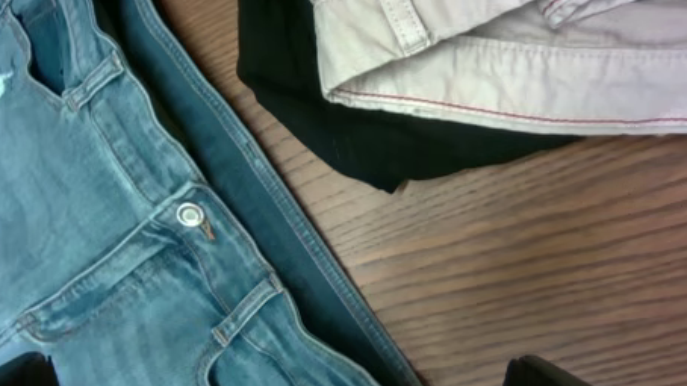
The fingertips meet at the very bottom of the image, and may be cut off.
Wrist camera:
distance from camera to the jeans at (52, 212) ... 32.8 cm
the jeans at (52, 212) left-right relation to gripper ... left
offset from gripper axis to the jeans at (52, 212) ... left by 15.3 cm and down by 7.2 cm
